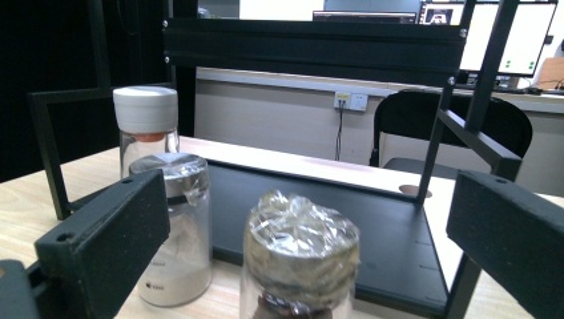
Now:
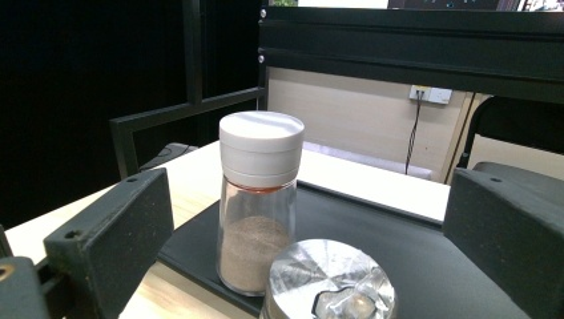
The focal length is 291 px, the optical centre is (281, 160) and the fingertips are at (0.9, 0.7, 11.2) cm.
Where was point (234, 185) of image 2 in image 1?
[127, 134]
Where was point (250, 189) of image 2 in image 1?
[139, 135]
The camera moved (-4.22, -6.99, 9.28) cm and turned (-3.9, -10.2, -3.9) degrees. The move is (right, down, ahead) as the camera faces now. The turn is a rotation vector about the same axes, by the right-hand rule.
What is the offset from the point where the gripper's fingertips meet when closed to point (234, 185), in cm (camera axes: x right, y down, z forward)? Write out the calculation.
In image 1: (127, 134)
Lens distortion: small
With the camera's turn undone = (127, 134) rotated by (3.9, 10.2, 3.9) degrees = (190, 108)
Parallax in y = 108 - 185 = -77 px
Pixels from centre = 108 - 160 = -52 px
Depth = (focal length * move down - pixels from centre * move ahead) / parallax = (291 * (-6.99) - (-52) * 9.28) / (-77) = (-2034.09 - (-482.56)) / (-77) = -1551.53 / (-77) = 20.1 cm
Right of the camera = (x - centre x) * depth / focal length = (234 - 281) * 20.1 / 291 = -3.2 cm
Down from the camera = (y - centre y) * depth / focal length = (185 - 160) * 20.1 / 291 = 1.7 cm
From the fingertips = (right, down, depth) - fingertips = (-3.2, 1.7, 20.1) - (0.9, 0.7, 11.2) = (-4.1, 1.0, 8.9) cm
Would the fingertips close on that exact spot? no
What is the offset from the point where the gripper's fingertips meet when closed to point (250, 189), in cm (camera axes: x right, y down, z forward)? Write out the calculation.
In image 1: (139, 135)
Lens distortion: small
With the camera's turn undone = (139, 135) rotated by (3.9, 10.2, 3.9) degrees = (200, 110)
Parallax in y = 110 - 189 = -79 px
Pixels from centre = 110 - 160 = -50 px
Depth = (focal length * move down - pixels from centre * move ahead) / parallax = (291 * (-6.99) - (-50) * 9.28) / (-79) = (-2034.09 - (-464)) / (-79) = -1570.09 / (-79) = 19.9 cm
Right of the camera = (x - centre x) * depth / focal length = (250 - 281) * 19.9 / 291 = -2.1 cm
Down from the camera = (y - centre y) * depth / focal length = (189 - 160) * 19.9 / 291 = 2.0 cm
From the fingertips = (right, down, depth) - fingertips = (-2.1, 2.0, 19.9) - (0.9, 0.7, 11.2) = (-3.0, 1.3, 8.7) cm
Would the fingertips close on that exact spot? no
